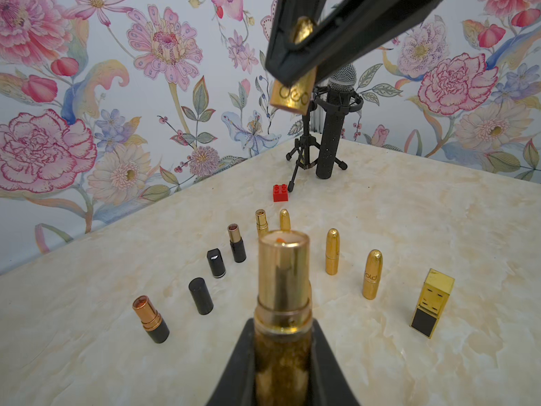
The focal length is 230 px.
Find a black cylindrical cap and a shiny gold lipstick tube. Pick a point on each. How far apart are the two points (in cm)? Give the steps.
Black cylindrical cap: pixel (197, 284), depth ~ 29.5 cm
Shiny gold lipstick tube: pixel (282, 313), depth ~ 7.1 cm
Offset across the image ~ 12.8 cm
Depth offset = 29.5 - 7.1 = 22.4 cm
Total distance = sqrt(offset across the image**2 + depth offset**2) = sqrt(12.8**2 + 22.4**2) = 25.8 cm
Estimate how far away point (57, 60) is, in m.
0.397
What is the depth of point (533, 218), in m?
0.406
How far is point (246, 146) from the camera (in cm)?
73.7
